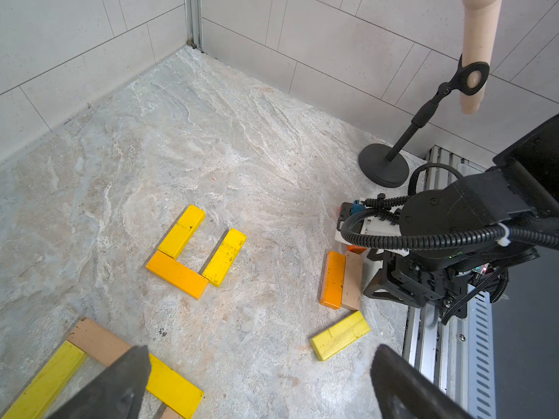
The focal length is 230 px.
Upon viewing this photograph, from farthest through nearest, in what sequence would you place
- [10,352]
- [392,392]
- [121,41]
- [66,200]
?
[121,41], [66,200], [10,352], [392,392]

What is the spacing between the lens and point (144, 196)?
1.272ft

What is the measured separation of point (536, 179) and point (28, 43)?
2.225ft

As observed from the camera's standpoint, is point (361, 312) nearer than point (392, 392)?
No

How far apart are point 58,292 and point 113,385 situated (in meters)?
0.336

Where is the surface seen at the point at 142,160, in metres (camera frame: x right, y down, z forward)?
(-0.259, -0.086, 0.424)

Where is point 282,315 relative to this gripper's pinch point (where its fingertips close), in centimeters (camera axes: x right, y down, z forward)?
(1.0, 9.4, 25.0)

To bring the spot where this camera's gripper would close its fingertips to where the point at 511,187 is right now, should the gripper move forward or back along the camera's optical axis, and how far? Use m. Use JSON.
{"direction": "forward", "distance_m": 0.111}

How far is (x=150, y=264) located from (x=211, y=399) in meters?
0.185

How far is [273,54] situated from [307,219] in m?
0.466

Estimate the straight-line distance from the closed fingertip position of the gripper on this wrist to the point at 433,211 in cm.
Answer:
20.2

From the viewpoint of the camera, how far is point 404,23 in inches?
20.70

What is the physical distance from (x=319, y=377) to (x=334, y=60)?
0.638 metres

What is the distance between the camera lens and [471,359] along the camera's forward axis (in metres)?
0.375

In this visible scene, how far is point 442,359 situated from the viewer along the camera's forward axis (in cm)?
36.5

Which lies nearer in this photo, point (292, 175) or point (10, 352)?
point (10, 352)

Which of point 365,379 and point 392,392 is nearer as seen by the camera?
point 392,392

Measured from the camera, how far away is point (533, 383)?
382mm

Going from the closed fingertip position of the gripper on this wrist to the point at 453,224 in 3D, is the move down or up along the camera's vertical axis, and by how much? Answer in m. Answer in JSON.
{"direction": "up", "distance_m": 0.042}

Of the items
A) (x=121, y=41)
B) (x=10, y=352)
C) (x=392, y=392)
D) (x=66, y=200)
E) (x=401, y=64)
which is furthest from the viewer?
(x=401, y=64)

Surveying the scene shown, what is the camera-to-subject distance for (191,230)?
1.191 ft

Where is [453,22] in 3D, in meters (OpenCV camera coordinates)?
(0.335, -0.340, 0.502)

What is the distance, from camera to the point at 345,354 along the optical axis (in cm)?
33.9

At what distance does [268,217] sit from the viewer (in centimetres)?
42.3

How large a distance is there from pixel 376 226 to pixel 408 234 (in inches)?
2.51

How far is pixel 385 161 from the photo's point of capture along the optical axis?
0.567 meters

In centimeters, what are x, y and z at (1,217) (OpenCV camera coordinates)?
(-41.6, 1.0, 31.6)
